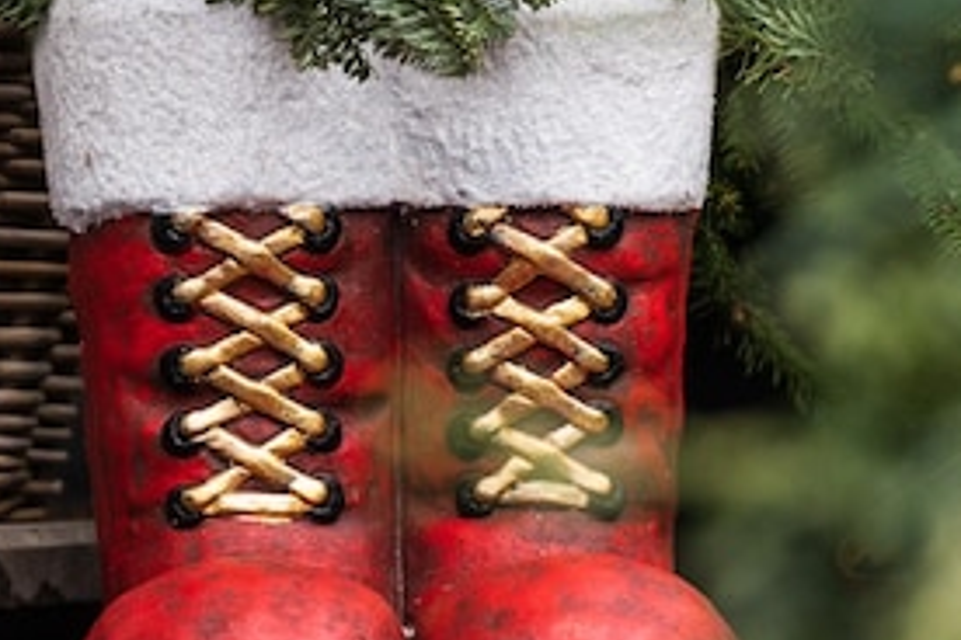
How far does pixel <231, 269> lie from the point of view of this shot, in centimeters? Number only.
235.6
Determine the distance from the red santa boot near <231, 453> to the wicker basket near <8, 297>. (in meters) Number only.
0.341
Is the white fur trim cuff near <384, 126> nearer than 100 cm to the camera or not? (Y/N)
N.
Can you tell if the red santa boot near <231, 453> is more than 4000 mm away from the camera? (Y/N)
N.
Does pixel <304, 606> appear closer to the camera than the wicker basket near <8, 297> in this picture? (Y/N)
Y.
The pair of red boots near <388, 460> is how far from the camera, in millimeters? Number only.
2409
